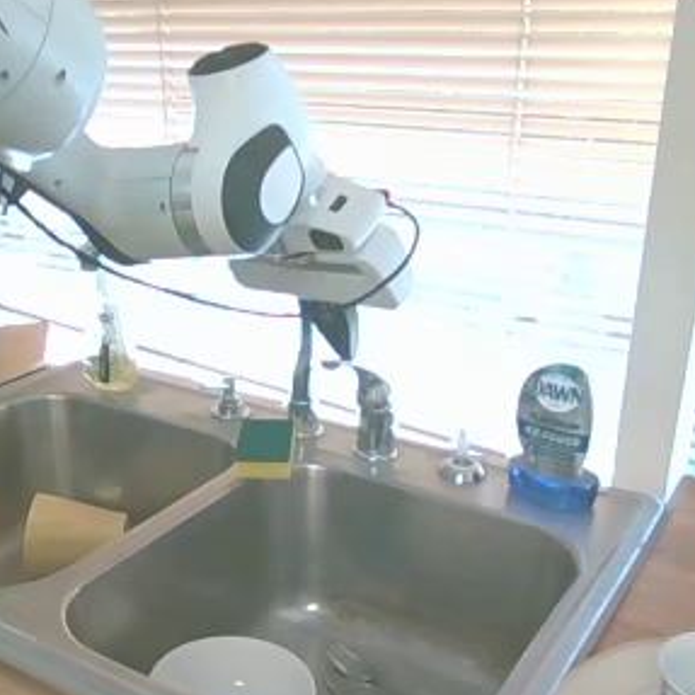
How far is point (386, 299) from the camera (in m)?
0.851
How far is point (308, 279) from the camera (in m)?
0.901
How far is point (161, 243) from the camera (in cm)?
76.2
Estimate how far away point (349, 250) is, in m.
0.811
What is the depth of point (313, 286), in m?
0.906
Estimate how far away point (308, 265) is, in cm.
88.8
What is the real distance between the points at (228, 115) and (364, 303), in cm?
22.6
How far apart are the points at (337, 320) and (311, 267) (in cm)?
7.2
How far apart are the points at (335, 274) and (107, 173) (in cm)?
22.9
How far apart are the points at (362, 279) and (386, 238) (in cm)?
4.3
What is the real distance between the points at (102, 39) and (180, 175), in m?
0.173
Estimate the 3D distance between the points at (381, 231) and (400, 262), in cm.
3.4
